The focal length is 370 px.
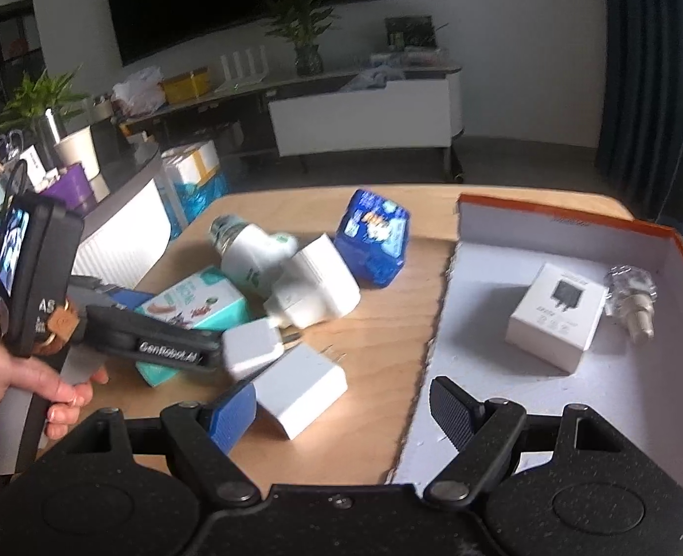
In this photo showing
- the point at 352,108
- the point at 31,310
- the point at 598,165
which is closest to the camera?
the point at 31,310

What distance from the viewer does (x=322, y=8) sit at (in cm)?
117.3

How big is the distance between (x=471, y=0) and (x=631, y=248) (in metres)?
1.357

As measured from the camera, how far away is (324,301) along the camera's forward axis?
9.85 inches

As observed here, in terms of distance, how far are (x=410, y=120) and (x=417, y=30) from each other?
479 mm

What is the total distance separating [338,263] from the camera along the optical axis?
0.254m

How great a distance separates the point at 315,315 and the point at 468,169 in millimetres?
1295

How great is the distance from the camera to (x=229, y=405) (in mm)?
103

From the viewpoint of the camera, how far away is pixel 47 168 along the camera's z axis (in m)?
0.550

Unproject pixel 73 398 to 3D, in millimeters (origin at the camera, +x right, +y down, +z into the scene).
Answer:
(-172, 74, 180)

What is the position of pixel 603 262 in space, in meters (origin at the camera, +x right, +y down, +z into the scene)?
(0.245, -0.018, 0.280)

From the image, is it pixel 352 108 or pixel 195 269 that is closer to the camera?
pixel 195 269

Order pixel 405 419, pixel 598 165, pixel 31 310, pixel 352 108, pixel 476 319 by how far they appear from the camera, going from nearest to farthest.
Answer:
pixel 31 310 → pixel 405 419 → pixel 476 319 → pixel 352 108 → pixel 598 165

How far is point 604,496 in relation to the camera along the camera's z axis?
4.4 centimetres

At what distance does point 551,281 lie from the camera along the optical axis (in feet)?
0.775

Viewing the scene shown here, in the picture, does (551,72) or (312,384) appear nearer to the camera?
(312,384)

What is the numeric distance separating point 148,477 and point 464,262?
29.6 cm

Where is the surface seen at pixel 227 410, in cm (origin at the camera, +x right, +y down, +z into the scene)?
(-3.4, 3.9, 10.1)

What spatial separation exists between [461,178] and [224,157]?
3.046 feet

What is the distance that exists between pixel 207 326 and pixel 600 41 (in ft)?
5.554

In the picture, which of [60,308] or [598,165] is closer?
[60,308]

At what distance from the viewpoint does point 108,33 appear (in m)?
1.288

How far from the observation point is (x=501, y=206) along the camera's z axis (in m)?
0.300
